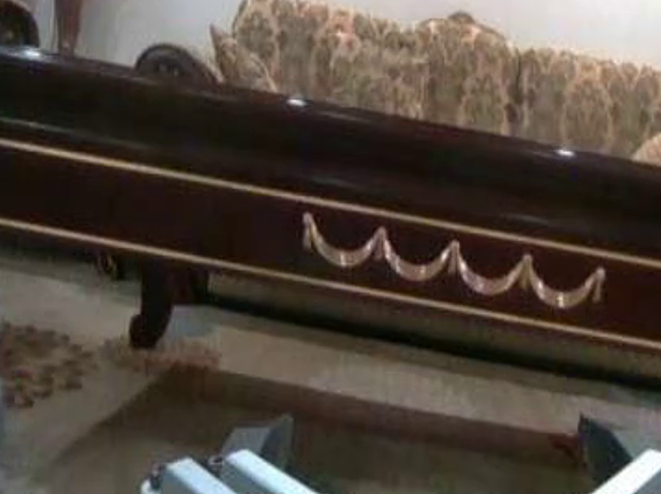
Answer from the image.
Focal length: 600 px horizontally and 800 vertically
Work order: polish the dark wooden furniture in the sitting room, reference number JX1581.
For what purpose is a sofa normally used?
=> A sofa is normally used to seat people comfortably.
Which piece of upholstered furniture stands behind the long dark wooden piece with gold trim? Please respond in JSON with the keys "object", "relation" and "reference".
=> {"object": "patterned sofa", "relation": "behind", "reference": "long dark wooden piece with gold trim"}
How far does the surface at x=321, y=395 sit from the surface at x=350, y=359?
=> roughly 0.30 metres
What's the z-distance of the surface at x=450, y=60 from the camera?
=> roughly 2.54 metres
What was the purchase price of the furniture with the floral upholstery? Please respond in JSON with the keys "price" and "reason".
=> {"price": null, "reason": "The purchase price cannot be determined from a photo."}
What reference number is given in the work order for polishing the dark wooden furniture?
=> JX1581
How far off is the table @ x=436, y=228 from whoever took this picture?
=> roughly 0.87 metres
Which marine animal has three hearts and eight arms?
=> The octopus
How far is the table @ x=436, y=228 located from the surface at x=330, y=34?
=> roughly 1.83 metres
